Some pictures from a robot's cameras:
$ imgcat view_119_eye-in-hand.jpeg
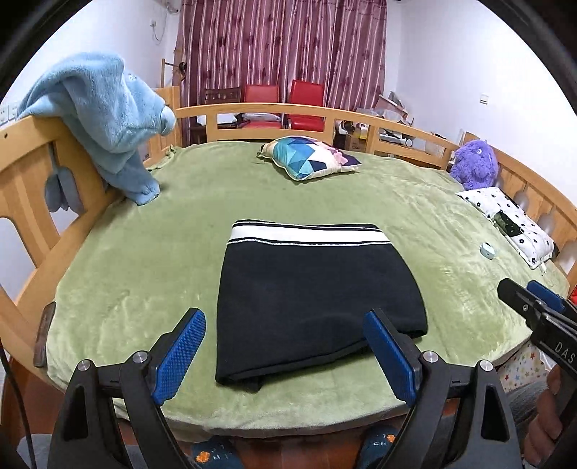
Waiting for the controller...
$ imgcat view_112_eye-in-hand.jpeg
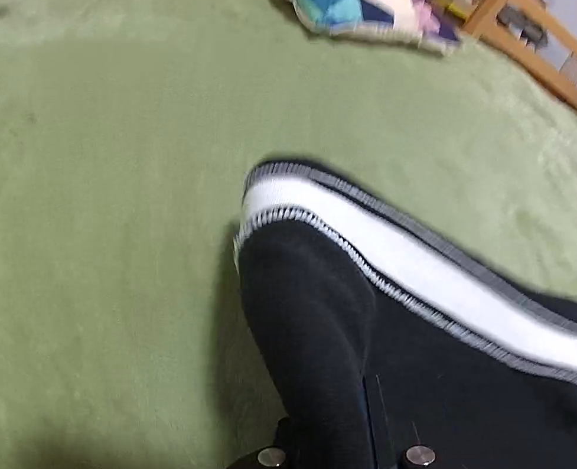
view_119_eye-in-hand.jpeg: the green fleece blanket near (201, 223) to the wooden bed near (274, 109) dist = 85cm.
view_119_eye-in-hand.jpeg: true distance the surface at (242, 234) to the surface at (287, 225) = 9cm.
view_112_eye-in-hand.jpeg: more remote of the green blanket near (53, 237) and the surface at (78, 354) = The green blanket near (53, 237).
